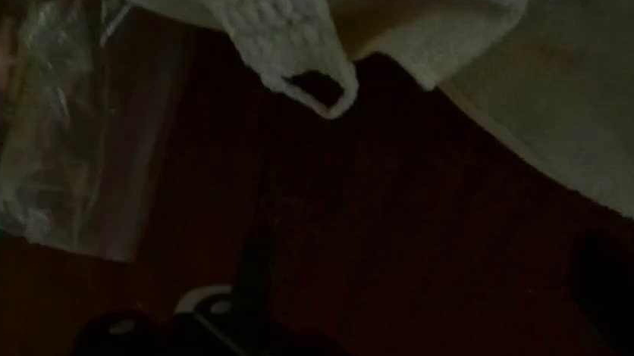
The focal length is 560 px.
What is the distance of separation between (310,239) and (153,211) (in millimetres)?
98

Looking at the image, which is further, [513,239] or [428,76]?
[513,239]

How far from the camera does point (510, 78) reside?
22.0 centimetres

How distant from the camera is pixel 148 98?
0.287 metres

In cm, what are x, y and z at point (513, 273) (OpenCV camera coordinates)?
(9.2, 4.5, 26.0)

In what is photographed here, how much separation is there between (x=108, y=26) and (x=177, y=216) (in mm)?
114

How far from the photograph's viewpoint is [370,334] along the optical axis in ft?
1.013

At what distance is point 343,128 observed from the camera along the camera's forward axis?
0.865 feet

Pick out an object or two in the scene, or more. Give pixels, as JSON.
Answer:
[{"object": "clear plastic bag", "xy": [54, 140]}]

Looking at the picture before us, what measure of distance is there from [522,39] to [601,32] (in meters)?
0.028

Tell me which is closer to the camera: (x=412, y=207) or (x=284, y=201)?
(x=412, y=207)

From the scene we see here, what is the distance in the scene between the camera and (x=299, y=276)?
0.312 m

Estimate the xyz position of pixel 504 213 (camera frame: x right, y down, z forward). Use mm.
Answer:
(84, 16, 249)

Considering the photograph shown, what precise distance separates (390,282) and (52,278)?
0.241m

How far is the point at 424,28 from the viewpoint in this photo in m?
0.179

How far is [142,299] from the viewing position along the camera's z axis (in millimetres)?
366

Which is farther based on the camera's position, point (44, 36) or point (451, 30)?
point (44, 36)

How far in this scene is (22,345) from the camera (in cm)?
43.1
